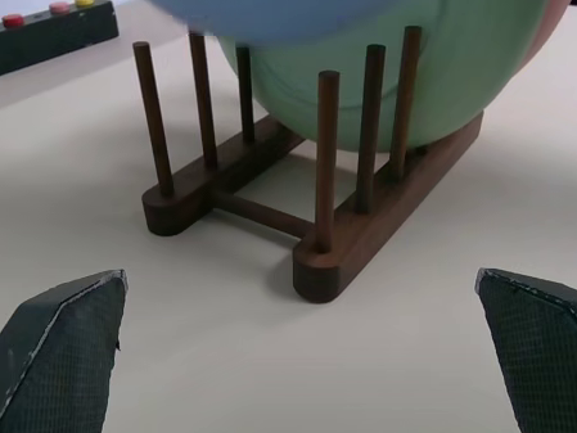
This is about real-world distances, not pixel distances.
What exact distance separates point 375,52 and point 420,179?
9.7 centimetres

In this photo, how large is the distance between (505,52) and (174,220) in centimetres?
17.9

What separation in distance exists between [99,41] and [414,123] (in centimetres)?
46.5

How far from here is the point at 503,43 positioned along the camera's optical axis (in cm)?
23.4

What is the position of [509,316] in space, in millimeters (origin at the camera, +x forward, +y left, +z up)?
(92, -40, -18)

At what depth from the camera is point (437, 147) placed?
312 mm

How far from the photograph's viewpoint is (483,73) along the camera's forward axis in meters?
0.245

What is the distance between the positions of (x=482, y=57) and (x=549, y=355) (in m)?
0.191

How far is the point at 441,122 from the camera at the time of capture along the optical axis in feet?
0.886

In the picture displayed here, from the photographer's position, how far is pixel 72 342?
0.072 meters

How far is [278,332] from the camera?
0.211 m

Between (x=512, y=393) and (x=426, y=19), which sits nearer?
(x=512, y=393)

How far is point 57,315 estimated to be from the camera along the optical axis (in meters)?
0.069

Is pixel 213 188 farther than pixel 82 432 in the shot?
Yes

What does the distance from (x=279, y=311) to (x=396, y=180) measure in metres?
0.102

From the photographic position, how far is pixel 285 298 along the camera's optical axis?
229mm

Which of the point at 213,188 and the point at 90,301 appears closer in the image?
the point at 90,301

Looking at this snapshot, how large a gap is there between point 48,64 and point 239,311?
1.455ft

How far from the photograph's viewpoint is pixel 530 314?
0.085m

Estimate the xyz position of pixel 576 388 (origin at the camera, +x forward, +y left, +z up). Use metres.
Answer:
(0.073, -0.041, -0.025)

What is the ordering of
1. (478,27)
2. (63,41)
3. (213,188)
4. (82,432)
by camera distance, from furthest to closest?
(63,41)
(213,188)
(478,27)
(82,432)

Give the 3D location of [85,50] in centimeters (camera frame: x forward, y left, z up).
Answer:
(57.2, 23.2, 19.0)

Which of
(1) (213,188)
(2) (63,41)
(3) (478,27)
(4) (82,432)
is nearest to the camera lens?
(4) (82,432)
